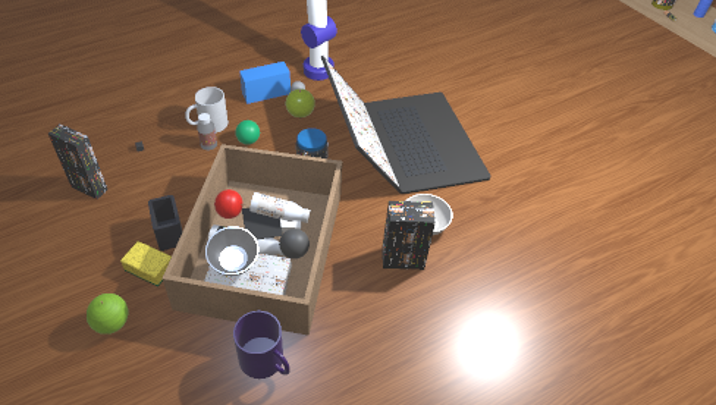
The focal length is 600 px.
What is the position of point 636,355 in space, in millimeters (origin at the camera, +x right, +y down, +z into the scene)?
(550, 305, 1265)

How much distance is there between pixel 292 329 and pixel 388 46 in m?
1.075

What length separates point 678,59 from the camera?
6.433 ft

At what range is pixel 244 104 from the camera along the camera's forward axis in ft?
5.630

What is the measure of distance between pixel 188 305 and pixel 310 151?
1.596ft

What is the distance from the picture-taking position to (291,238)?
127.4 cm

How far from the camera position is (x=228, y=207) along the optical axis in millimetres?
1300

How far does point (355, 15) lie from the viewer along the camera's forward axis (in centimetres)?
206.0

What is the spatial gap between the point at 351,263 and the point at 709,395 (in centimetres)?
73.3

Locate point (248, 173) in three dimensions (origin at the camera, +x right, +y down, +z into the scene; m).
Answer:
(-0.278, -0.072, 1.480)

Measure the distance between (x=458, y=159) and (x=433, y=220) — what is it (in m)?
0.396

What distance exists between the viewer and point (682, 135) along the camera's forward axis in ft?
5.641

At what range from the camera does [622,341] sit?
1.285 m

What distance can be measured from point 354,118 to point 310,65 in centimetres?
41.0

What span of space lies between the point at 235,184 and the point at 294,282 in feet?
1.105

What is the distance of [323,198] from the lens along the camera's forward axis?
4.883 ft

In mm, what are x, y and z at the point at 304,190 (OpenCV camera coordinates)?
(-138, -32, 1494)

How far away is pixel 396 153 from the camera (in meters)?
1.596
